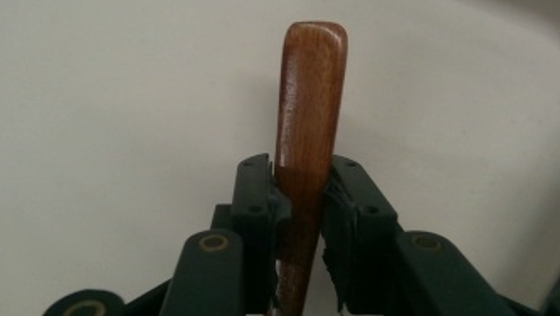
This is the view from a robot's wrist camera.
- Find the distance between the spot at (x=525, y=212) and the camera.
- That's 11.0 centimeters.
- Camera distance of the spot at (x=471, y=108)?
- Approximately 11.7 centimeters.
- I need to know which is nearer the camera, the spot at (x=322, y=271) or the spot at (x=165, y=26).
- The spot at (x=322, y=271) is the nearer one.
- How far does the spot at (x=416, y=226) lie from the point of view of this shot?
- The depth is 11.6 centimeters.
- What's the range from the camera to the spot at (x=51, y=118)?
- About 15.2 centimeters.
- Give me the depth of the spot at (x=359, y=2).
- The depth is 13.0 centimeters.
